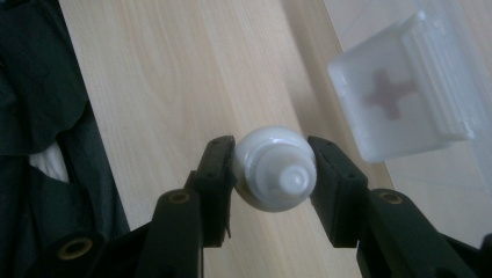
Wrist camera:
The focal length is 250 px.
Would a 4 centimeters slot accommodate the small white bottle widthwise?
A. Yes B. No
A. Yes
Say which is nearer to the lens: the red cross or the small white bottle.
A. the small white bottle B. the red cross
A. the small white bottle
